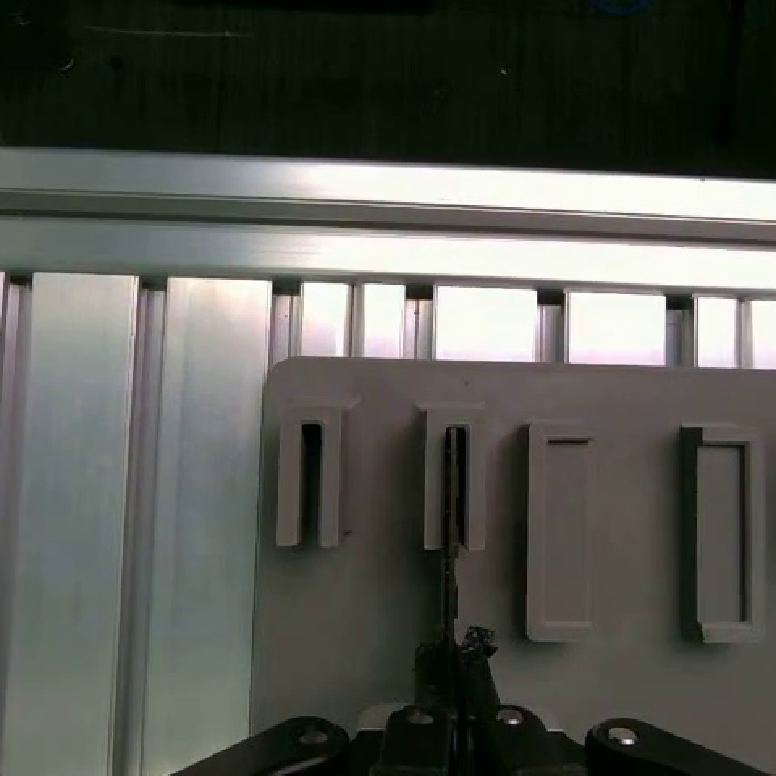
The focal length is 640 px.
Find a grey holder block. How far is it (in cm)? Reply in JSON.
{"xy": [721, 456], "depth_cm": 17.5}
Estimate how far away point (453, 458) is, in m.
0.159
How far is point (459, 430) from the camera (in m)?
0.159
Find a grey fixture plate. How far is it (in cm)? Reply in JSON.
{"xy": [663, 574], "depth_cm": 18.2}
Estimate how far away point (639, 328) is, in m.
0.192
